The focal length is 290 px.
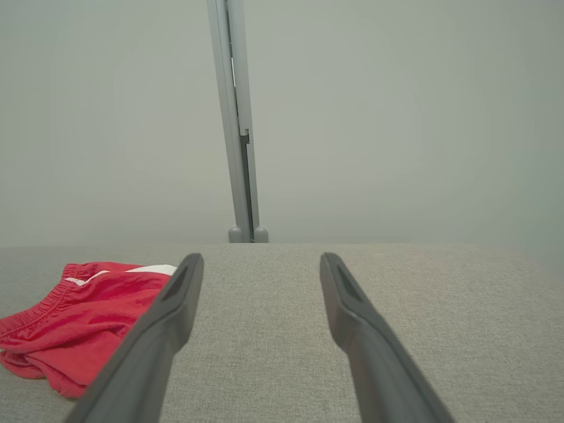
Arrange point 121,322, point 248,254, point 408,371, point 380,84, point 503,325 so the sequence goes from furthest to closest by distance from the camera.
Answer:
point 380,84 → point 248,254 → point 503,325 → point 121,322 → point 408,371

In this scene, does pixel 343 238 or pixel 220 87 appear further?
pixel 343 238

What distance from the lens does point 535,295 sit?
0.351 metres

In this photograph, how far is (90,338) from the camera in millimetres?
238

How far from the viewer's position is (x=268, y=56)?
64.8 cm

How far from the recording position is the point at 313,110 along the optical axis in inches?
27.00

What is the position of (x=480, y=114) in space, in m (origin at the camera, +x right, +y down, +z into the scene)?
(0.424, -0.208, 0.668)

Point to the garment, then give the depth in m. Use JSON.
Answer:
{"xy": [75, 318], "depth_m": 0.254}

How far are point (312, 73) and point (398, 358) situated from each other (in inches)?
26.66

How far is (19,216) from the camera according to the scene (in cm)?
83.9

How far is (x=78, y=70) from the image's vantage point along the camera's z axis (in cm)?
66.8

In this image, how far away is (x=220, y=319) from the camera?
303mm

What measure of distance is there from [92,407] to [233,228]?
2.585 feet

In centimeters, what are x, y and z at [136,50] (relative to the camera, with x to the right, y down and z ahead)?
(-33.2, -36.6, 65.1)

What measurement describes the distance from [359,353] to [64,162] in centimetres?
95.1

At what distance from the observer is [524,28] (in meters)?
0.600

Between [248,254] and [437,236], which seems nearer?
[248,254]
